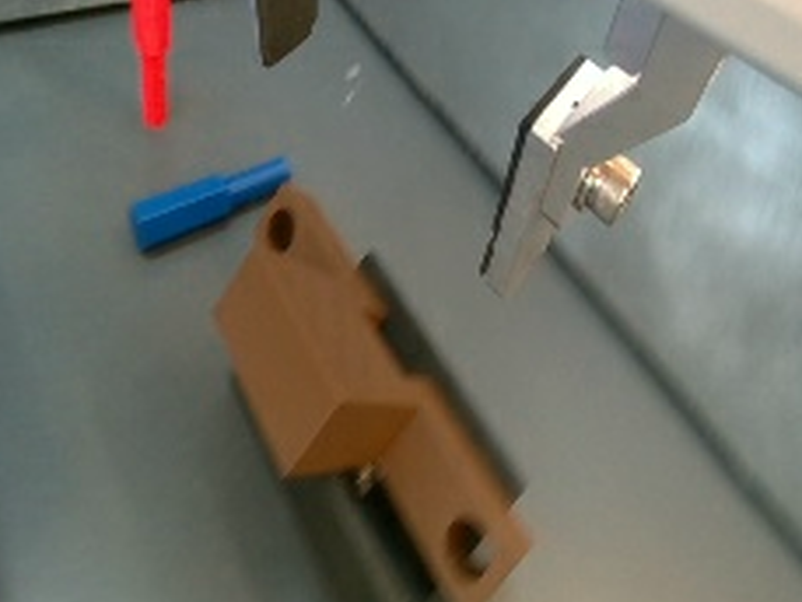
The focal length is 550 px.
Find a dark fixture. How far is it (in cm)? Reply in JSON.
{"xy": [362, 558], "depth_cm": 20.3}
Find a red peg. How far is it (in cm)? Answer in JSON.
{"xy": [152, 22], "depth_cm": 33.0}
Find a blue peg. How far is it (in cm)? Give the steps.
Pixel: (208, 208)
Endpoints: (135, 230), (290, 174)
Size in the image = sqrt((290 - 135)^2 + (230 - 174)^2) = 165 px
True size: about 10.0 cm
Depth = focal length * true size / size in the image = 550 * 10.0 / 165 = 33.3 cm
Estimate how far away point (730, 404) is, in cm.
32.4
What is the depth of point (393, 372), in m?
0.241
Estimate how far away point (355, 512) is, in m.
0.211
